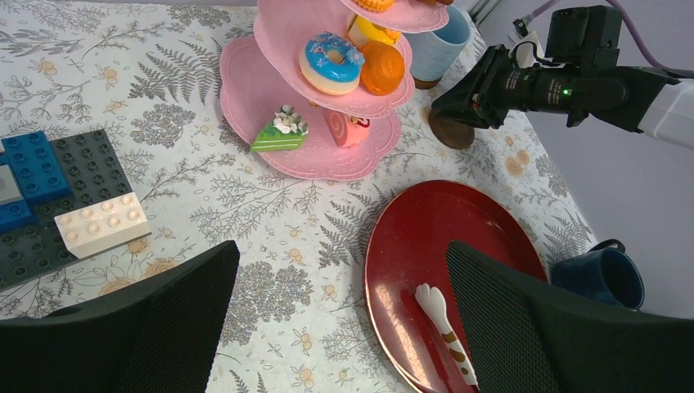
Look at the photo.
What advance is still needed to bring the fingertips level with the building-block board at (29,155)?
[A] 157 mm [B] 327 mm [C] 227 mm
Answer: [A] 157 mm
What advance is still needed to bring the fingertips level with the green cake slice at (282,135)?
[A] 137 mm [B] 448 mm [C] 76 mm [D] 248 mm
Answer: [D] 248 mm
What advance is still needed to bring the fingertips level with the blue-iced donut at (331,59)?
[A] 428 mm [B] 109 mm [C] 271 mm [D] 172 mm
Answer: [C] 271 mm
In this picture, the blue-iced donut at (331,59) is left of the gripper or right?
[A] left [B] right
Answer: [A] left
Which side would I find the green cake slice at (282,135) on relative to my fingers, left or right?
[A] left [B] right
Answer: [A] left
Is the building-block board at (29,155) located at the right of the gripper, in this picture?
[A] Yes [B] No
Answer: [B] No
